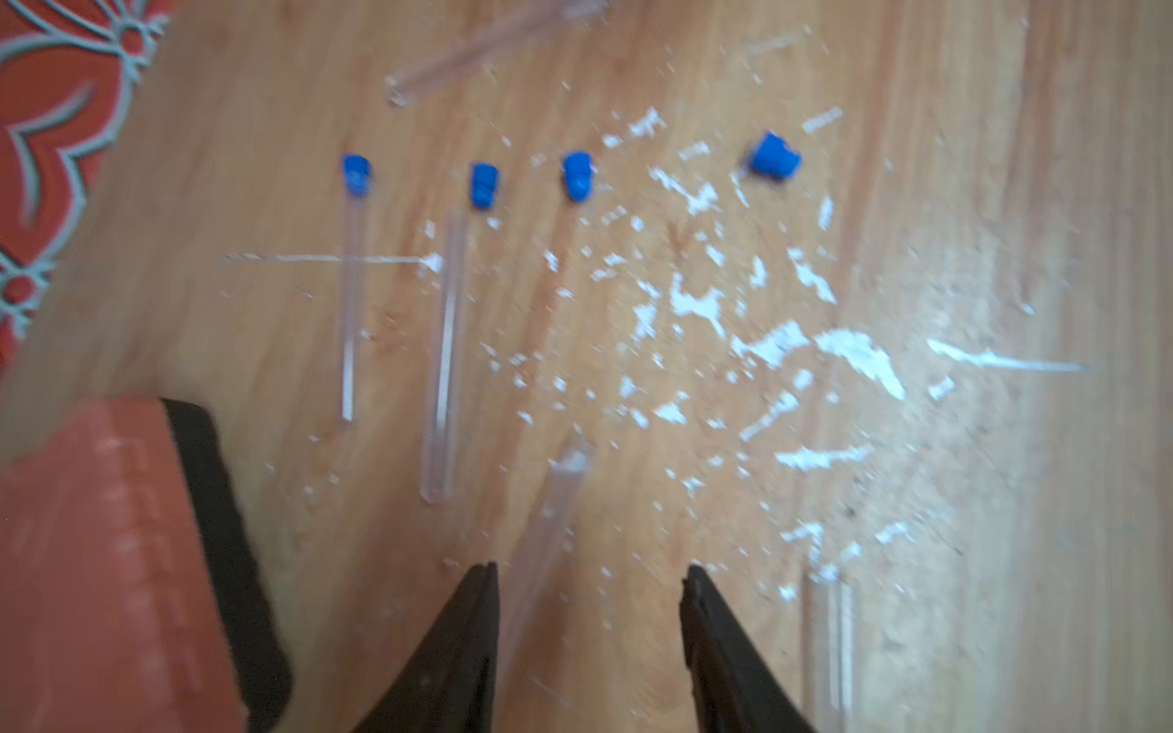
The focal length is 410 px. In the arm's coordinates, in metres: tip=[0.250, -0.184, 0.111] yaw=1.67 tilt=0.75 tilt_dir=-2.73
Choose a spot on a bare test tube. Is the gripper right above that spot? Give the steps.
Bare test tube: pixel (545, 507)
Where the gripper would land: (652, 526)
Offset right in the picture ≈ -0.052 m
Offset up in the picture ≈ 0.006 m
Picture right, in the arm's axes = (cos(yaw), sin(yaw)) = (cos(1.67), sin(1.67)) = (-0.099, 0.995)
Picture up, in the arm's axes = (-sin(yaw), cos(yaw)) = (-0.995, -0.099)
Move = offset right · picture right + offset up · picture up = -0.052 · (-0.099, 0.995) + 0.006 · (-0.995, -0.099) = (-0.001, -0.052) m
New position = tip + move = (0.250, -0.184) + (-0.001, -0.052) = (0.249, -0.236) m
Length of the move = √((-0.001)² + (-0.052)²) = 0.052 m
Lined up (within 0.02 m)? 0.052 ≥ 0.02, so no
